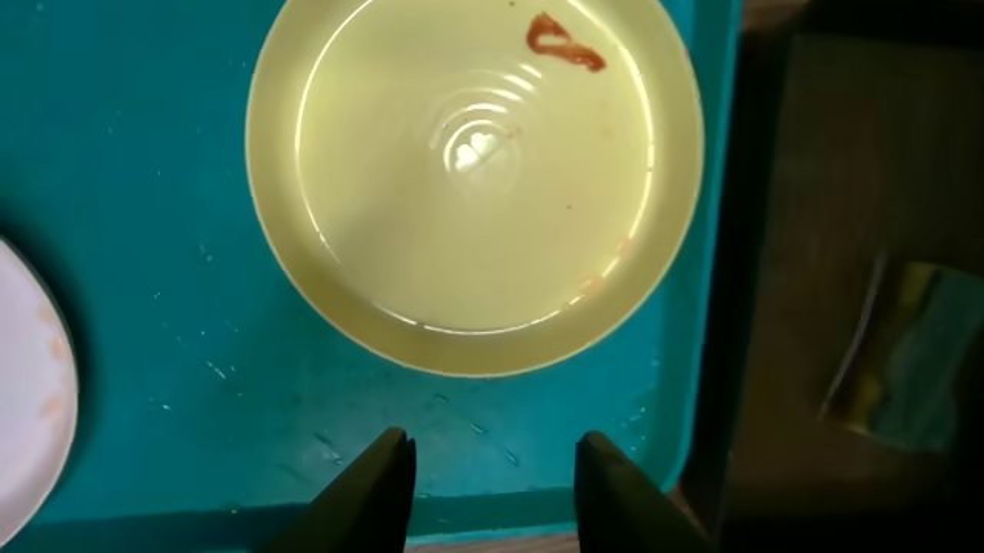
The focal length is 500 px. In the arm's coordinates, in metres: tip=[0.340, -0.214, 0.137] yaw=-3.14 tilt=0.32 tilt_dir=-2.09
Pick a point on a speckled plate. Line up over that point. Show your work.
Speckled plate: at (39, 383)
Going straight down, the gripper lands at: (442, 301)
Error right in the image ≈ -0.161 m
Error up in the image ≈ -0.029 m
Image right, in the arm's axes = (cos(yaw), sin(yaw)) = (cos(-3.14), sin(-3.14)) = (-1.000, -0.002)
Image up, in the arm's axes = (-sin(yaw), cos(yaw)) = (0.002, -1.000)
Move = error right × image right + error up × image up = -0.161 × (-1.000, -0.002) + (-0.029) × (0.002, -1.000) = (0.161, 0.029) m
New position = tip + move = (0.340, -0.214) + (0.161, 0.029) = (0.501, -0.185) m
Distance to move = √(0.161² + 0.029²) = 0.164 m
Lined up to begin with (within 0.02 m)? 0.164 ≥ 0.02, so no
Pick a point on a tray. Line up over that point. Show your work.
Tray: at (237, 400)
Going straight down, the gripper lands at: (442, 301)
Error right in the image ≈ -0.090 m
Error up in the image ≈ -0.044 m
Image right, in the arm's axes = (cos(yaw), sin(yaw)) = (cos(-3.14), sin(-3.14)) = (-1.000, -0.002)
Image up, in the arm's axes = (-sin(yaw), cos(yaw)) = (0.002, -1.000)
Move = error right × image right + error up × image up = -0.090 × (-1.000, -0.002) + (-0.044) × (0.002, -1.000) = (0.090, 0.044) m
New position = tip + move = (0.340, -0.214) + (0.090, 0.044) = (0.430, -0.170) m
Distance to move = √(0.090² + 0.044²) = 0.100 m
Lined up to begin with (within 0.02 m)? 0.100 ≥ 0.02, so no
